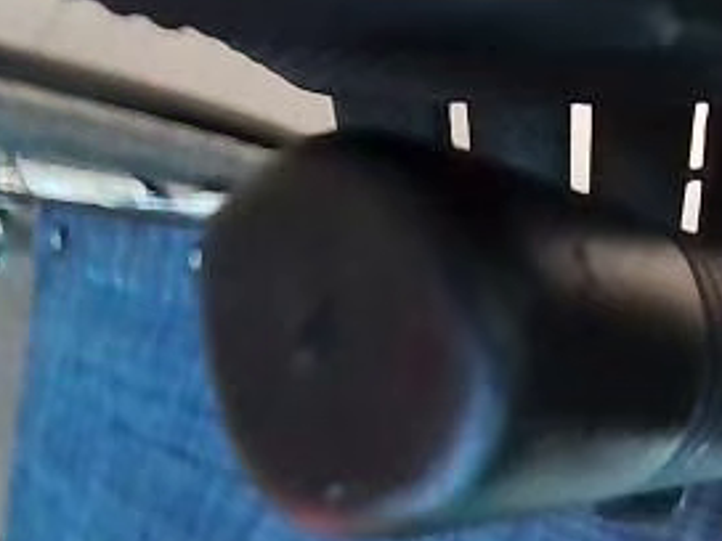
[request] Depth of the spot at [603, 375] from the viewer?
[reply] 2.7 in
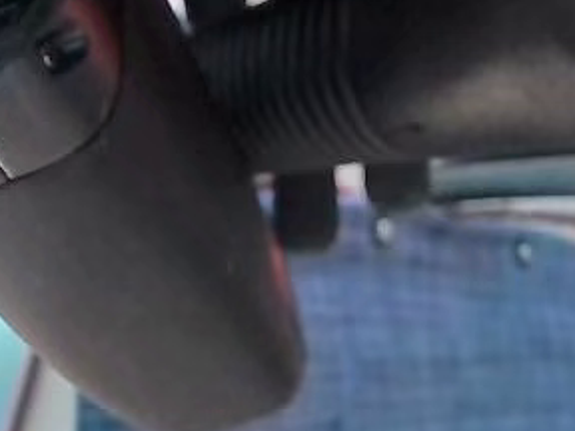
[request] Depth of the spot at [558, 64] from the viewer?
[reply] 2.4 in
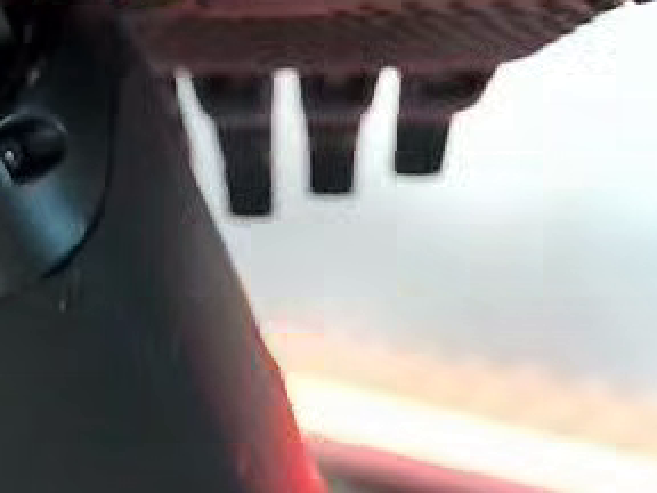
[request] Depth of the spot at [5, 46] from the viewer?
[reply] 2.1 in
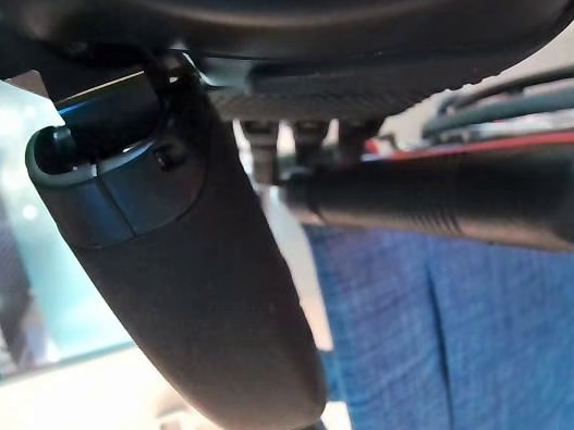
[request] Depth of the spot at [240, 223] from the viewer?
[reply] 2.3 in
